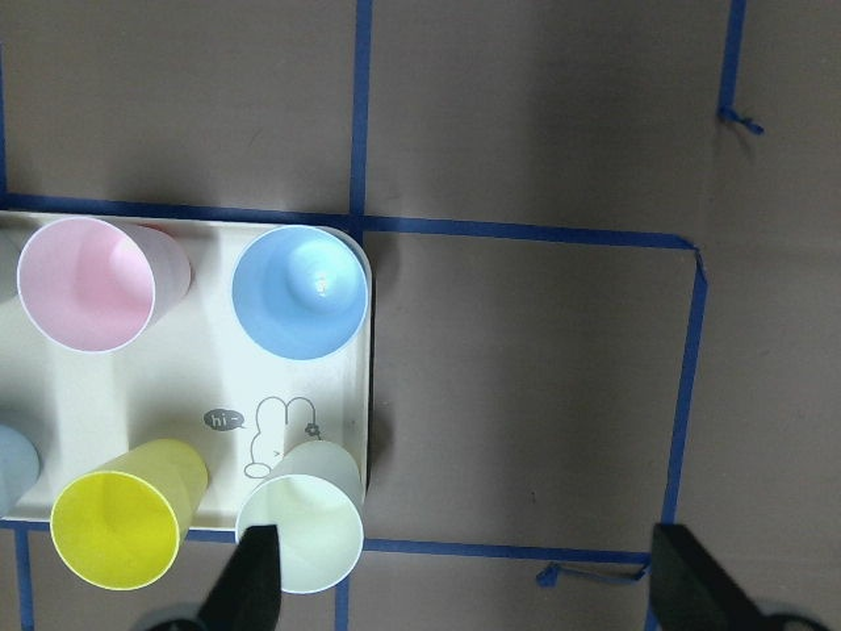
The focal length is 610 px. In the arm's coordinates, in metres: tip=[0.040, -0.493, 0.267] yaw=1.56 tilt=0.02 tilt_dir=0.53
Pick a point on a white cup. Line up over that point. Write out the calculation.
White cup: at (310, 493)
Going straight down, the gripper lands at: (439, 348)
Gap right in the picture ≈ -0.097 m
Gap up in the picture ≈ -0.107 m
Picture right, in the arm's axes = (cos(yaw), sin(yaw)) = (cos(1.56), sin(1.56)) = (0.011, 1.000)
Picture up, in the arm's axes = (-sin(yaw), cos(yaw)) = (-1.000, 0.011)
Move = gap right × picture right + gap up × picture up = -0.097 × (0.011, 1.000) + (-0.107) × (-1.000, 0.011) = (0.106, -0.098) m
New position = tip + move = (0.040, -0.493) + (0.106, -0.098) = (0.146, -0.591) m
Distance to move = √(0.106² + (-0.098)²) = 0.144 m
Lined up before moving (within 0.02 m)? 0.144 ≥ 0.02, so no
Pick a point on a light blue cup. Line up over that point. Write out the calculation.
Light blue cup: at (298, 279)
Going straight down, the gripper lands at: (439, 348)
Gap right in the picture ≈ -0.096 m
Gap up in the picture ≈ 0.051 m
Picture right, in the arm's axes = (cos(yaw), sin(yaw)) = (cos(1.56), sin(1.56)) = (0.011, 1.000)
Picture up, in the arm's axes = (-sin(yaw), cos(yaw)) = (-1.000, 0.011)
Move = gap right × picture right + gap up × picture up = -0.096 × (0.011, 1.000) + 0.051 × (-1.000, 0.011) = (-0.052, -0.095) m
New position = tip + move = (0.040, -0.493) + (-0.052, -0.095) = (-0.012, -0.588) m
Distance to move = √((-0.052)² + (-0.095)²) = 0.108 m
Lined up before moving (within 0.02 m)? 0.108 ≥ 0.02, so no
